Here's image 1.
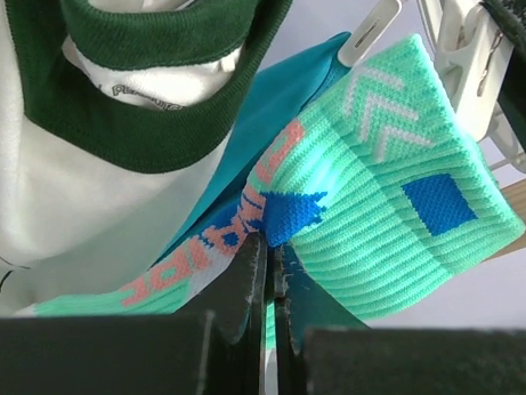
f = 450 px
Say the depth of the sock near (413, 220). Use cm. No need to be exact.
13

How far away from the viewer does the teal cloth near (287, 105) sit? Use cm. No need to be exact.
33

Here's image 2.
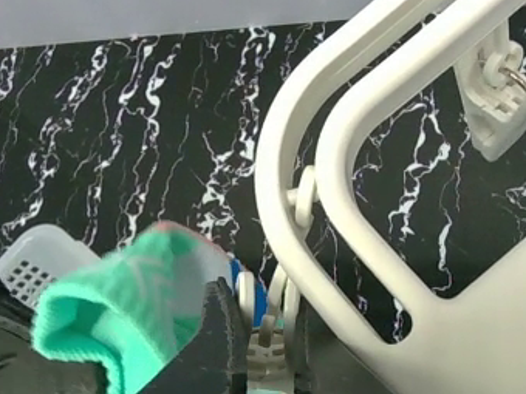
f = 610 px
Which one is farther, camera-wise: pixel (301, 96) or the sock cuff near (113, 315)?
sock cuff near (113, 315)

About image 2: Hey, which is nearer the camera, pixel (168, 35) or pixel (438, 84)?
pixel (438, 84)

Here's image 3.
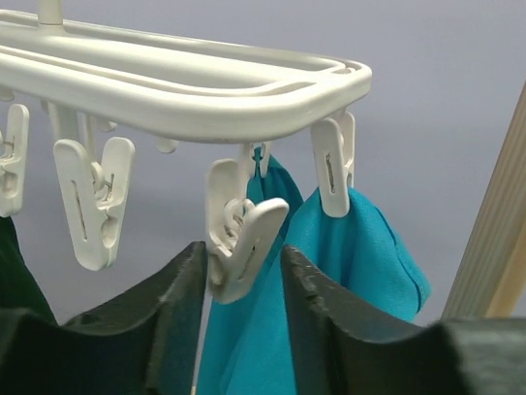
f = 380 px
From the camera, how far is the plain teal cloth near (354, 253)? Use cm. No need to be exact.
21

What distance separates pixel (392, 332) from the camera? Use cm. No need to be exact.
7

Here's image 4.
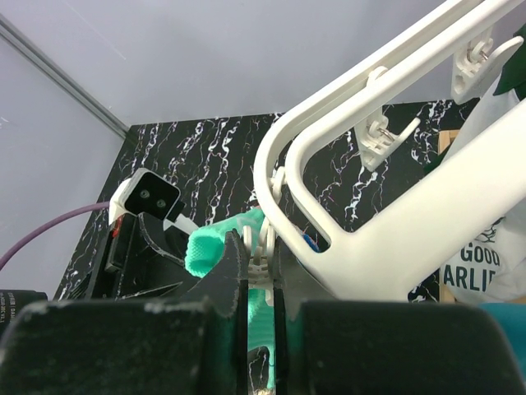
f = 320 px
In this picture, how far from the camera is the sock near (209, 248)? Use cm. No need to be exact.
17

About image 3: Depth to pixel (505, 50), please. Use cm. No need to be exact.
39

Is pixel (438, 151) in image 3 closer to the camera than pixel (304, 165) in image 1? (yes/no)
no

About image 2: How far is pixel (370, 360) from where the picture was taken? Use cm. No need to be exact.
11

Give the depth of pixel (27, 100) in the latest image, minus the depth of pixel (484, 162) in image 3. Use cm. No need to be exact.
35

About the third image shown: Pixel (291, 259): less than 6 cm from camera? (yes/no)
no

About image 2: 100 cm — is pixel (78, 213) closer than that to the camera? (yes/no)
yes

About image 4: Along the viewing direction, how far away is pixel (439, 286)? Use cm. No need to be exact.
52

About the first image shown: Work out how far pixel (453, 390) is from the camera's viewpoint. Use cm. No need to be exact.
3

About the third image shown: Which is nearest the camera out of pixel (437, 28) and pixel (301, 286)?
pixel (301, 286)

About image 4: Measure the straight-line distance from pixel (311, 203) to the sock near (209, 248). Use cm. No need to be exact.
7

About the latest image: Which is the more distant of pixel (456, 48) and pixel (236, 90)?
pixel (236, 90)

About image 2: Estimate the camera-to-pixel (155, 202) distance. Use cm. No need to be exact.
72

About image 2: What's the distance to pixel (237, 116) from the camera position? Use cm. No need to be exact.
74

